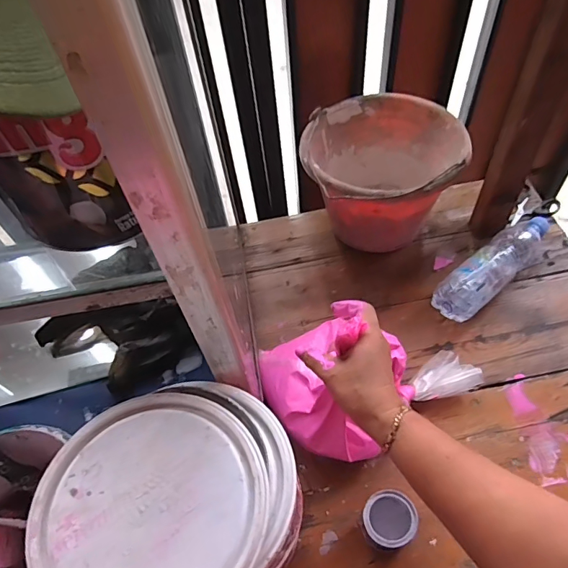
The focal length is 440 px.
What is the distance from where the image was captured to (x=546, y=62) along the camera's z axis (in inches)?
22.31

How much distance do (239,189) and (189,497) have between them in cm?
70.0

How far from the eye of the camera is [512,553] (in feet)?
1.017

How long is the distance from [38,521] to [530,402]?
0.568 metres

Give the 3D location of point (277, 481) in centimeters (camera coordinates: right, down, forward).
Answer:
(-0.5, 16.3, 34.7)

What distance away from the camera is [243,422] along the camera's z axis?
0.363 m

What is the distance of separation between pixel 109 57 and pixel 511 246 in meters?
0.613

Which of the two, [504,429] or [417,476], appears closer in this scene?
[417,476]

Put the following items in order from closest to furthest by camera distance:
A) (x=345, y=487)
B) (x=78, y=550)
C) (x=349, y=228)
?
(x=78, y=550), (x=345, y=487), (x=349, y=228)

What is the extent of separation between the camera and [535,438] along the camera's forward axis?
0.532m

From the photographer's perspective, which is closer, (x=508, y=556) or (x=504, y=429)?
(x=508, y=556)

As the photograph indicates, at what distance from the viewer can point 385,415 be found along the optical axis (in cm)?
39.4

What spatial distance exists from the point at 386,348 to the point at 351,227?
333 millimetres

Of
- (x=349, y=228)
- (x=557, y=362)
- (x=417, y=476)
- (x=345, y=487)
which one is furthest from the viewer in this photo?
(x=349, y=228)

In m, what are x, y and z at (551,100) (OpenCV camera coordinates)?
(0.377, -0.254, 0.641)

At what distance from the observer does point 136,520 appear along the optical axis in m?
0.316

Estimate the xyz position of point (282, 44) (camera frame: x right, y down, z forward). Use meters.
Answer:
(-0.001, -0.368, 0.734)

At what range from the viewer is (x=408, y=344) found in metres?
0.639

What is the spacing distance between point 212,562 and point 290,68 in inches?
28.00

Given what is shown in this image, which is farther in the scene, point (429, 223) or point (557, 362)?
point (429, 223)

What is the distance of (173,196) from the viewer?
0.251 metres

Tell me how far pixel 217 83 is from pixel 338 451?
0.607 meters

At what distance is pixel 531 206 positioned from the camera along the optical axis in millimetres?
766
